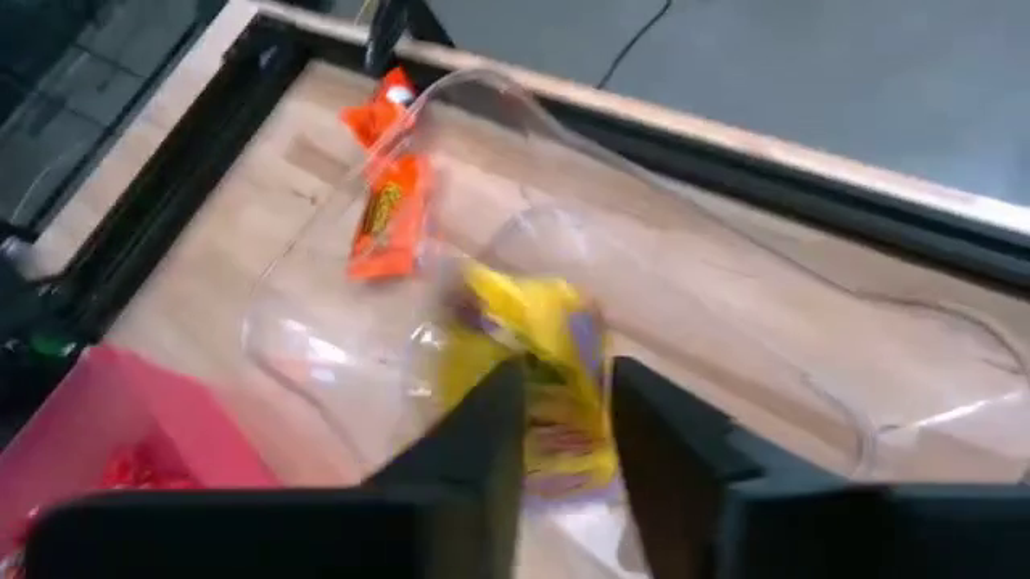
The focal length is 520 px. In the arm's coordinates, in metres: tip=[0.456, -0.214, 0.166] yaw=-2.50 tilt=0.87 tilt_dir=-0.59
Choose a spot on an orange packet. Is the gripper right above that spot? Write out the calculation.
Orange packet: at (388, 235)
Where the gripper would land: (678, 467)
Error right in the picture ≈ -0.164 m
Error up in the picture ≈ 0.150 m
Picture right, in the arm's axes = (cos(yaw), sin(yaw)) = (cos(-2.50), sin(-2.50)) = (-0.801, -0.598)
Picture up, in the arm's axes = (-sin(yaw), cos(yaw)) = (0.598, -0.801)
Move = error right × picture right + error up × picture up = -0.164 × (-0.801, -0.598) + 0.150 × (0.598, -0.801) = (0.221, -0.022) m
Goal = tip + move = (0.456, -0.214) + (0.221, -0.022) = (0.677, -0.236) m
Distance to move = √(0.221² + (-0.022)²) = 0.222 m
Lined up (within 0.02 m)? 0.222 ≥ 0.02, so no
